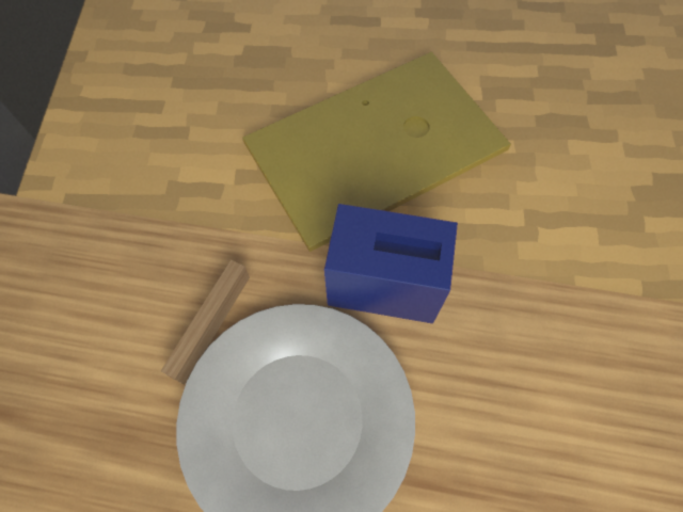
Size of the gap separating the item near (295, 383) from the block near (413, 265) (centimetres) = 0.6
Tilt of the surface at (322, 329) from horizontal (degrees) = 13
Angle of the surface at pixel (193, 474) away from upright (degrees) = 78
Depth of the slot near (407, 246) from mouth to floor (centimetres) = 1.1
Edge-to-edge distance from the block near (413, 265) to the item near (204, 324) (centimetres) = 6.2
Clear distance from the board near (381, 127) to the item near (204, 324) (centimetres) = 4.9
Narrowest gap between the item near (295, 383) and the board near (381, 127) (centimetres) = 4.8
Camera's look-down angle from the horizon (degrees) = 66
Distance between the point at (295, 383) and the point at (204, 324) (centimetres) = 7.4
